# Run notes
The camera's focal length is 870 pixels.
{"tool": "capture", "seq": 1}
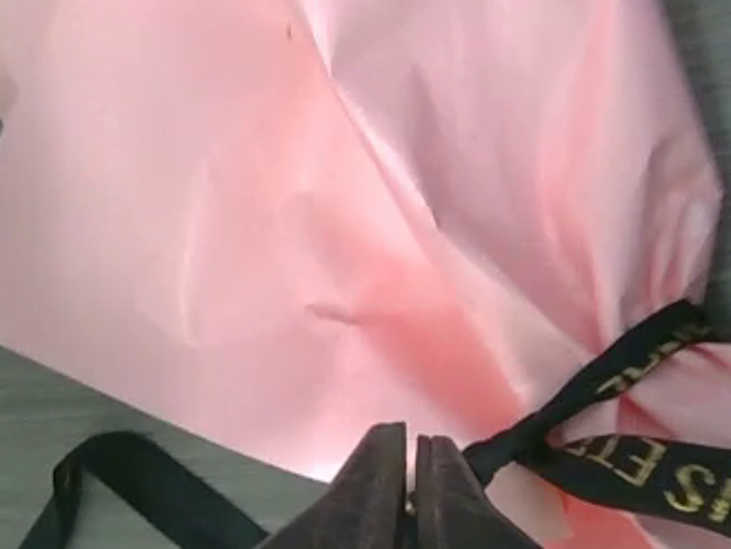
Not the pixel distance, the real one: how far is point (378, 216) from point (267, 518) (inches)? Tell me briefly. I get 4.9in.
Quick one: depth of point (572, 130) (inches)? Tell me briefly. The camera is 7.6in from point (572, 130).
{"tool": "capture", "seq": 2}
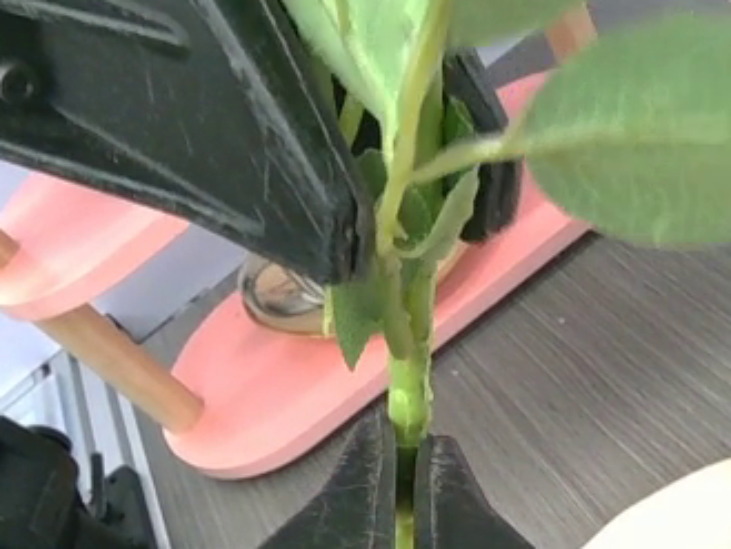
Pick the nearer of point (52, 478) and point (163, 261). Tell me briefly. Point (52, 478) is nearer the lens.
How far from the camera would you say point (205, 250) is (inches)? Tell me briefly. 32.4in, roughly.
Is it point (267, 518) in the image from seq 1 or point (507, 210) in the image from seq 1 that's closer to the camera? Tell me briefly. Pretty sure it's point (507, 210) in the image from seq 1.
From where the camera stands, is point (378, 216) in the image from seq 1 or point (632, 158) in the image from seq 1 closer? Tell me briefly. Looks like point (632, 158) in the image from seq 1.
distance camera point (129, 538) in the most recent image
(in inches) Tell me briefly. Its depth is about 22.2in.
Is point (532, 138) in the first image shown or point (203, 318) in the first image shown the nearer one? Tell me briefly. Point (532, 138) in the first image shown, I think.
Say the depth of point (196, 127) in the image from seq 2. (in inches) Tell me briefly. The camera is 4.8in from point (196, 127) in the image from seq 2.
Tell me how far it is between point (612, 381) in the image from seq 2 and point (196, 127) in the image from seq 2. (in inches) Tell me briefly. ~15.1in
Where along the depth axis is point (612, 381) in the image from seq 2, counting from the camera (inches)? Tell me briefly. Maybe 18.2in.
